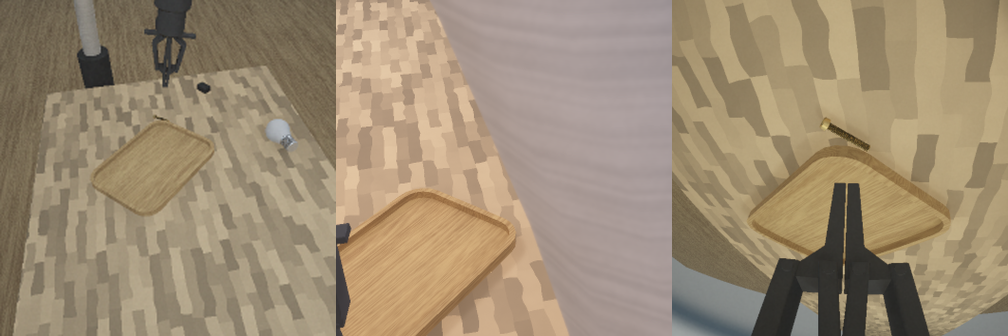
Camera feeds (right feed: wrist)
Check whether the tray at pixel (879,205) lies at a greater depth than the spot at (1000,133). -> Yes.
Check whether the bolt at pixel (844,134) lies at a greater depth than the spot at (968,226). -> No.
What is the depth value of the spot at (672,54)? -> 17.4cm.
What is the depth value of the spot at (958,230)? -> 28.6cm.
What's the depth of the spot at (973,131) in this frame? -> 17.7cm.
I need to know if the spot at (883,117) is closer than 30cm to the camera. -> Yes.
